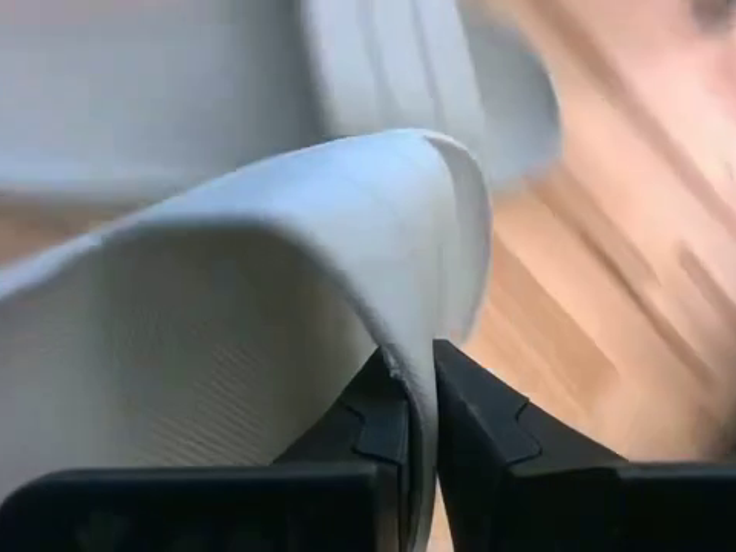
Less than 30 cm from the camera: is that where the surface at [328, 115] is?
Yes
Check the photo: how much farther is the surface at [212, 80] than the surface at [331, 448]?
About 15.6 cm
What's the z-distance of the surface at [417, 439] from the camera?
About 7.8 cm
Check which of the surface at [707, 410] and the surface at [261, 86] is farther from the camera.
The surface at [707, 410]
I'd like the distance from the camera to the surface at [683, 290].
About 28.9 cm
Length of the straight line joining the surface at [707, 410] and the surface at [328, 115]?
About 27.2 cm
